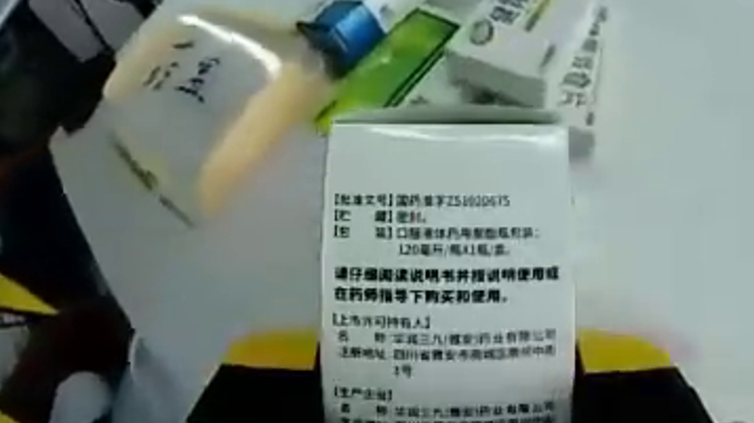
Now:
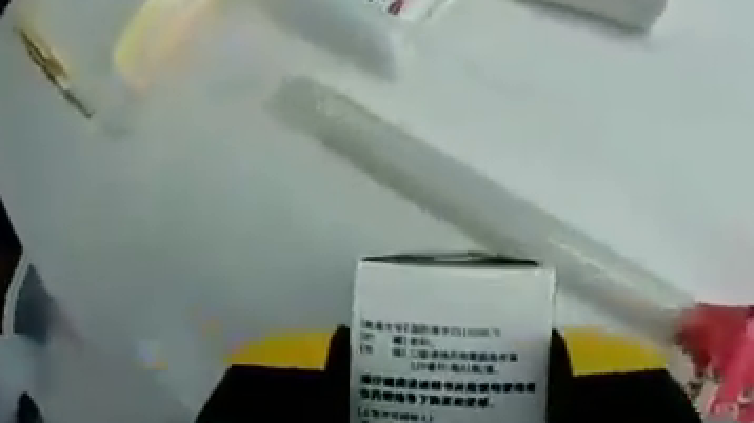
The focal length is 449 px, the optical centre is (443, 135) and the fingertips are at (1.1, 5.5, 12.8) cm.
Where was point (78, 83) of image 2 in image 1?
[174, 195]
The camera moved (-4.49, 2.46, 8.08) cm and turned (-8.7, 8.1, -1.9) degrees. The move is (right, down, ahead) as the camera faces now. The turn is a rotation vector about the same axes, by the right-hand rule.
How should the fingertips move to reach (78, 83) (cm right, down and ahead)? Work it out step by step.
Same point in image 1: (174, 195)
Lens distortion: too large to triangulate
Depth ≈ 18.8 cm
Right of the camera ≈ -20.4 cm
Down from the camera ≈ -2.9 cm
Offset = (right, down, depth) - fingertips = (-20.4, -2.9, 18.8) - (1.1, 5.5, 12.8) = (-21.5, -8.4, 6.0) cm
Between the fingers? no
